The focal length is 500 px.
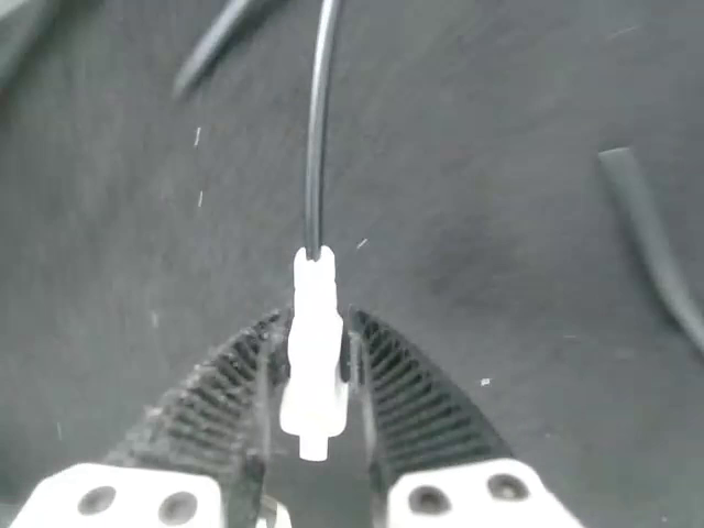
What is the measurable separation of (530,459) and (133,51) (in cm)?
21.5

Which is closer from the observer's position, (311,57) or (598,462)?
(311,57)

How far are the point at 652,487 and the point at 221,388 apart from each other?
0.711 ft

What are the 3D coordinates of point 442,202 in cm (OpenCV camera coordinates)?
(3.4, -1.9, 17.3)

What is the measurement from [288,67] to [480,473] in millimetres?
127

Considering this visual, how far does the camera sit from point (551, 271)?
184mm

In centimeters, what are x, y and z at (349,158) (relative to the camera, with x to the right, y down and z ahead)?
(0.1, -3.3, 16.7)

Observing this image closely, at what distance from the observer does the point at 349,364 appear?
12.1cm

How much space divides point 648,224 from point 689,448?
10.8 centimetres

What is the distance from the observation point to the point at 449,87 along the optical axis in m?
0.159

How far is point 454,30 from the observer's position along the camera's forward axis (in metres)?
0.153

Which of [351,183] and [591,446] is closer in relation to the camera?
[351,183]

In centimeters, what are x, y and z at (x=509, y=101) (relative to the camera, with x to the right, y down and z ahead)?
(5.3, -5.0, 16.1)

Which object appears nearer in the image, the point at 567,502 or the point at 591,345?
the point at 591,345

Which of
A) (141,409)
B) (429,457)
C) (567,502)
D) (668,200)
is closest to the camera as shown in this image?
(429,457)

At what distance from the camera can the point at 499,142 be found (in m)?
0.166

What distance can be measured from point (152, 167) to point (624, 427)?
0.211 metres

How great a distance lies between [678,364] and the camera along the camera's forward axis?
0.655ft

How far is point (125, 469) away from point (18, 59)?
13.7cm

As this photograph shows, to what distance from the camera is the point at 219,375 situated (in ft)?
0.329

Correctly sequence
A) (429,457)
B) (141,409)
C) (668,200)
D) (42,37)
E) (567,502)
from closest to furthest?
1. (429,457)
2. (42,37)
3. (668,200)
4. (141,409)
5. (567,502)

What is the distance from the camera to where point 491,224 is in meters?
0.176

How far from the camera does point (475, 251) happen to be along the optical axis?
180 mm
